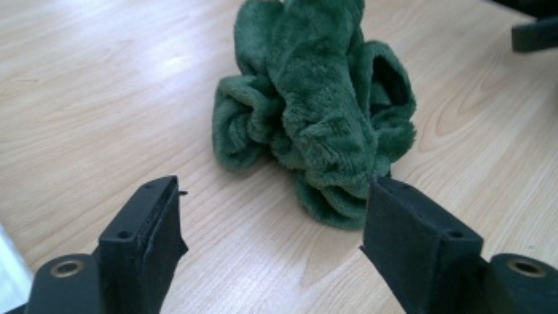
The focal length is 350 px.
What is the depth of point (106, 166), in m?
0.252
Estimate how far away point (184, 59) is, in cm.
33.0
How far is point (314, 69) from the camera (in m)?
0.185
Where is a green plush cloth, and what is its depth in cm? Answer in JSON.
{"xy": [316, 107], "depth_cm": 18.4}
